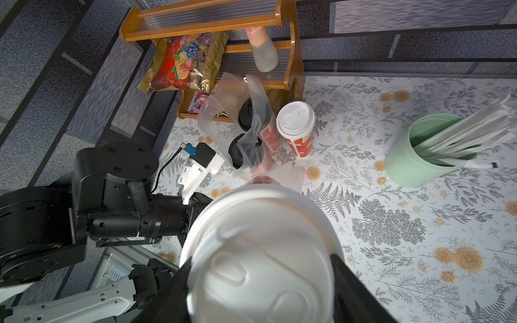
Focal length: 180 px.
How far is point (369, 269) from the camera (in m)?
0.43
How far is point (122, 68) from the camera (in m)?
0.62
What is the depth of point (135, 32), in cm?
51.9
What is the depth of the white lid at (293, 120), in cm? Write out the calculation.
True span ≈ 8.5 cm
Endpoints: (277, 126), (314, 114)
Apparent span = √((314 - 277)² + (126 - 114)²) = 39 px
Distance = focal length · true span / apparent span = 180 · 8.5 / 39 = 39.2 cm
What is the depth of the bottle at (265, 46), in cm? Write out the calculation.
True span ≈ 5.8 cm
Endpoints: (252, 51), (273, 44)
Apparent span = √((273 - 252)² + (51 - 44)²) = 22 px
Distance = focal length · true span / apparent span = 180 · 5.8 / 22 = 47.5 cm
